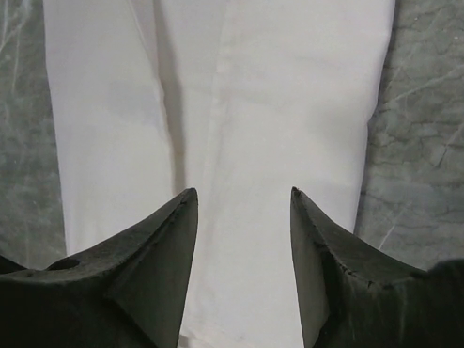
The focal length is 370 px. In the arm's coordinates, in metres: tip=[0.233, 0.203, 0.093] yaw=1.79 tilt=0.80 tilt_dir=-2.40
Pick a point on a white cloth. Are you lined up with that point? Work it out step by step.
White cloth: at (259, 27)
Spot straight below the gripper: (311, 160)
Gap right in the picture ≈ -0.033 m
Gap up in the picture ≈ 0.077 m
Picture right, in the arm's axes = (cos(yaw), sin(yaw)) = (cos(1.79), sin(1.79)) = (-0.217, 0.976)
Picture up, in the arm's axes = (-sin(yaw), cos(yaw)) = (-0.976, -0.217)
Move = gap right × picture right + gap up × picture up = -0.033 × (-0.217, 0.976) + 0.077 × (-0.976, -0.217) = (-0.068, -0.049) m
Goal = tip + move = (0.233, 0.203) + (-0.068, -0.049) = (0.165, 0.154) m
Distance to move = √((-0.068)² + (-0.049)²) = 0.084 m
Lined up (within 0.02 m)? 0.084 ≥ 0.02, so no
